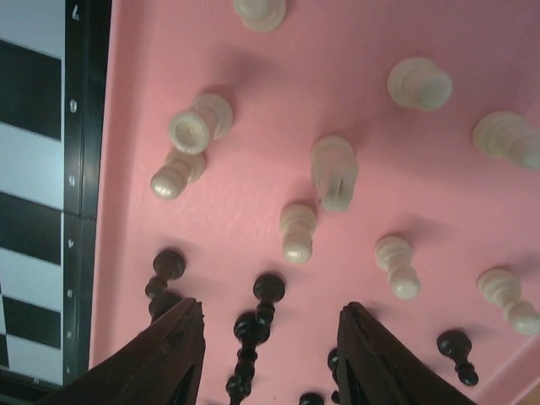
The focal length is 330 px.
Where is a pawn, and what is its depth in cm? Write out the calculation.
Position in the image: (392, 249)
Endpoints: (385, 237), (414, 296)
Apparent size = √((414 - 385)² + (296 - 237)²) = 66 px
Actual size ≈ 2.8 cm
Depth = focal length × actual size / apparent size = 330 × 2.8 / 66 = 14.0 cm
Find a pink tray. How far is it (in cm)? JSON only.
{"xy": [306, 80], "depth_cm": 12.1}
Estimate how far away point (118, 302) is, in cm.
17.8
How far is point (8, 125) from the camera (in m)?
0.127
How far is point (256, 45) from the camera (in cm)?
11.7
